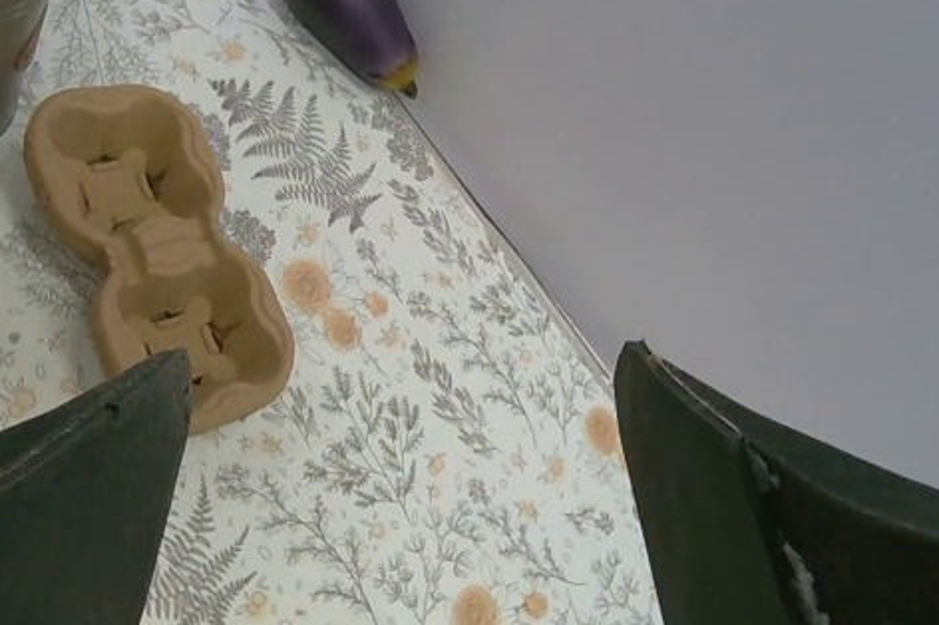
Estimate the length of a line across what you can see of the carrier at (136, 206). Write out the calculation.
True size ≈ 21.5 cm
Edges: (86, 88), (229, 423)
Size in the image = sqrt((229 - 86)^2 + (423 - 88)^2) = 364 px
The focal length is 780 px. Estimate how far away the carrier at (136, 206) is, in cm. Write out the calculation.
Depth = focal length * true size / size in the image = 780 * 21.5 / 364 = 46.1 cm
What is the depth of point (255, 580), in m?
0.477
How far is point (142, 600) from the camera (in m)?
0.124
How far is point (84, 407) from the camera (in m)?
0.111
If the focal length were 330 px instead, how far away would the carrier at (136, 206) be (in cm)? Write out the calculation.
Depth = focal length * true size / size in the image = 330 * 21.5 / 364 = 19.5 cm
